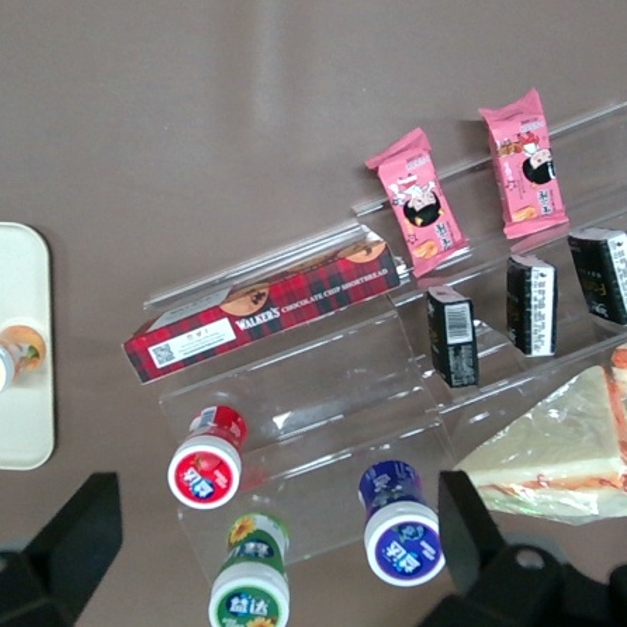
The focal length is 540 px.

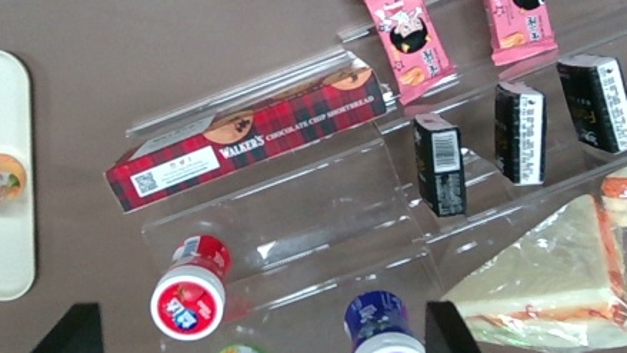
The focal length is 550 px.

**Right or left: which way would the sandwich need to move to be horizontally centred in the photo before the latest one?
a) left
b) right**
a

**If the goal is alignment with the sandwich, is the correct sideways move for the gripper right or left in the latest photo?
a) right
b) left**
a

